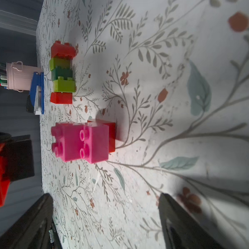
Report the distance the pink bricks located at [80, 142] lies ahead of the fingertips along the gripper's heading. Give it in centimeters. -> 4.9 cm
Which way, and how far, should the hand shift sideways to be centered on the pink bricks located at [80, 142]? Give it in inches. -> left by 1.1 in
